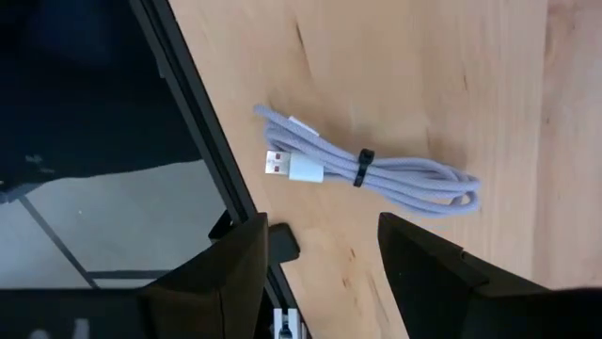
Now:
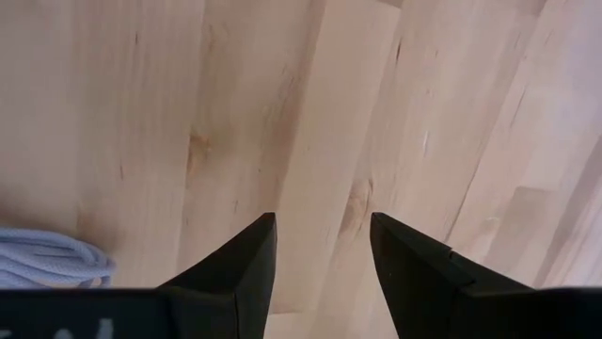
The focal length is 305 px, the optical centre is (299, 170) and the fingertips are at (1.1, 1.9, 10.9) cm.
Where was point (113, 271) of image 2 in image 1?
[477, 186]
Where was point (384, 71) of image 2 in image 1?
out of view
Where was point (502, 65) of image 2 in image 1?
out of view
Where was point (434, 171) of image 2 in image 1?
out of view
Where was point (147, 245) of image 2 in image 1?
[499, 157]
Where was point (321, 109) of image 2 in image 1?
out of view
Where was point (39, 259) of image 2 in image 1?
[417, 180]
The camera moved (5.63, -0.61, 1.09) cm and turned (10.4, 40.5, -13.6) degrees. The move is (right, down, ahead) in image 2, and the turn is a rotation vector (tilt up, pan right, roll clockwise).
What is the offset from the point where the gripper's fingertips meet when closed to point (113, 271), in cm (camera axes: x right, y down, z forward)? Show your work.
In image 1: (477, 186)
Lens distortion: small
With the camera's turn undone = (477, 186) rotated by (-10.4, -40.5, 13.6) degrees = (232, 252)
Parallax in x = 232 - 113 = 119 px
Pixels from centre = 232 - 299 = -67 px
Depth = (focal length × move right - pixels from centre × move ahead) / parallax = (305 × 5.63 - (-67) × 1.09) / 119 = (1717.15 - (-73.03)) / 119 = 1790.18 / 119 = 15.0 cm
Right of the camera ≈ -9.3 cm
Down from the camera ≈ 5.0 cm
Offset = (right, down, depth) - fingertips = (-9.3, 5.0, 15.0) - (1.1, 1.9, 10.9) = (-10.4, 3.1, 4.1) cm
Between the fingers? no
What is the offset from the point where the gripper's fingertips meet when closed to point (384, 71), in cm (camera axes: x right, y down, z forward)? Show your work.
In image 1: out of view, so can't triangulate
Depth by eye ≈ 16.5 cm
Right of the camera = (x - centre x) × depth / focal length = (384 - 299) × 16.5 / 305 = 4.6 cm
Down from the camera = (y - centre y) × depth / focal length = (71 - 170) × 16.5 / 305 = -5.4 cm
Offset = (right, down, depth) - fingertips = (4.6, -5.4, 16.5) - (1.1, 1.9, 10.9) = (3.5, -7.3, 5.6) cm
Between the fingers? no
